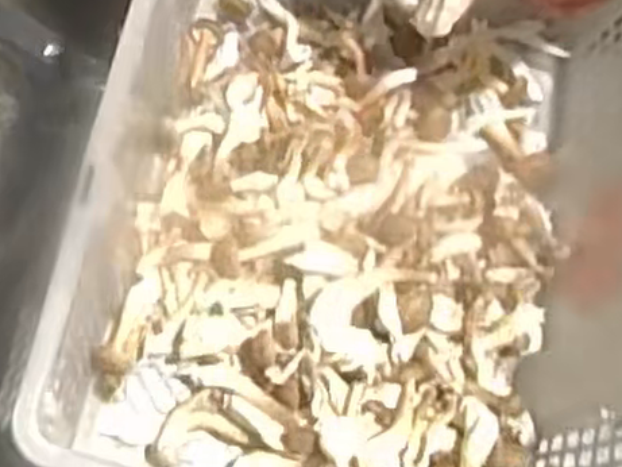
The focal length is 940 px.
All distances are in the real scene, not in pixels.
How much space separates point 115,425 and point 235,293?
124mm

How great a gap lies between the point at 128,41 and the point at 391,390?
0.303m

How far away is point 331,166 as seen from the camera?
0.692m

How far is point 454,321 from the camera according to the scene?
70.1cm

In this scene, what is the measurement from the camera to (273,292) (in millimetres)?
674

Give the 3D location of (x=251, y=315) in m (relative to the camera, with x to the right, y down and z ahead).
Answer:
(-0.044, 0.057, 0.669)

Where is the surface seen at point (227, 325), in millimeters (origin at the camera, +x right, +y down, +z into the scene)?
(-61, 65, 663)

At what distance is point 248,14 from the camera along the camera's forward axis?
77.6 centimetres

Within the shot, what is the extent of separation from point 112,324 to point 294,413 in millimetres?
140

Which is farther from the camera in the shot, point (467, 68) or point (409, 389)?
point (467, 68)

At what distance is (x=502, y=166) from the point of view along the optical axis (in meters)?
0.764

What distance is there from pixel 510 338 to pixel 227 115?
0.851ft

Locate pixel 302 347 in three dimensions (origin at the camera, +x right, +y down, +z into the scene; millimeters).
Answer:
(-8, 75, 637)

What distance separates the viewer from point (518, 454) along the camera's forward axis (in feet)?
2.185

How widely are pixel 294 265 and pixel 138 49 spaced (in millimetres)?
187

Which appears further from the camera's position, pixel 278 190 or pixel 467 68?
pixel 467 68

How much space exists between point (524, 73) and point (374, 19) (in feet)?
0.409

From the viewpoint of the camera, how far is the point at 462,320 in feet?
2.305

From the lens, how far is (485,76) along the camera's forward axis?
0.791 m

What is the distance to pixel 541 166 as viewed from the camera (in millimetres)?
757
